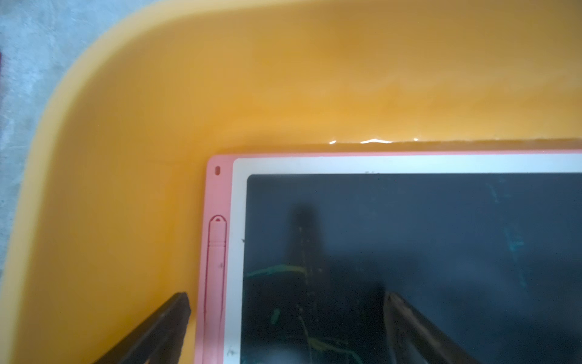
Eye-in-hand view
Input: Suppose the pink stylus located at (217, 228) is moved to where the tablet located at (455, 230) now sits. Which way does it go in the image, left or right?
A: left
B: right
Output: B
Input: After a horizontal flip of the picture, which one should I tell a viewer is the leftmost, the pink stylus located at (217, 228) or the tablet located at (455, 230)?
A: the tablet
B: the pink stylus
Output: A
